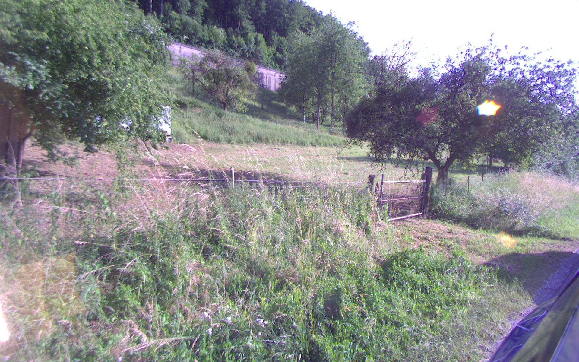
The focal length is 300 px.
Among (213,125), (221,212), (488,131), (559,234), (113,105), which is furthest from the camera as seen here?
(213,125)

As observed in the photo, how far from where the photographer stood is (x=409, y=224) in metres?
8.12

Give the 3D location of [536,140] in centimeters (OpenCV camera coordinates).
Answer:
(1103, -158, 1317)

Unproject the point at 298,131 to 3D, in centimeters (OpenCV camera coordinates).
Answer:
(153, -521, 3565)

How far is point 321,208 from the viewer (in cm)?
573

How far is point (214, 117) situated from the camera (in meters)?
30.7

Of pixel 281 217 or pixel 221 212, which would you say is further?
pixel 281 217

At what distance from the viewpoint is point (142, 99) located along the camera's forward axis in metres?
5.76

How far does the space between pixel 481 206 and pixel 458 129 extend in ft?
13.4

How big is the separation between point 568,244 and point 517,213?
3.12 meters

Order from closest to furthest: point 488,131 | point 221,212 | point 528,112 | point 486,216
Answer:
point 221,212
point 486,216
point 528,112
point 488,131

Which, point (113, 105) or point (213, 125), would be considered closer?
point (113, 105)

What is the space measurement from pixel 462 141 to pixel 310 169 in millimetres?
9869

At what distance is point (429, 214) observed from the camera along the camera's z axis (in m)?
10.3

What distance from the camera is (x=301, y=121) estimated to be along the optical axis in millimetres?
56063

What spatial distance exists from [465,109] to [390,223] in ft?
25.4

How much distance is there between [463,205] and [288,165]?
11.4 m

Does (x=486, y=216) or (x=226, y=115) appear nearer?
(x=486, y=216)

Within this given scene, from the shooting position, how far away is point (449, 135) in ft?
39.9

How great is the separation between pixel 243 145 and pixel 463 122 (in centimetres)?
1854

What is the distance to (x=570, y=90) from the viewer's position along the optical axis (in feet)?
32.3

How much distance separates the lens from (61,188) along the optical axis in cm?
761

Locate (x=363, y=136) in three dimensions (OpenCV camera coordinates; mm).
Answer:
(4122, -2108, 15934)
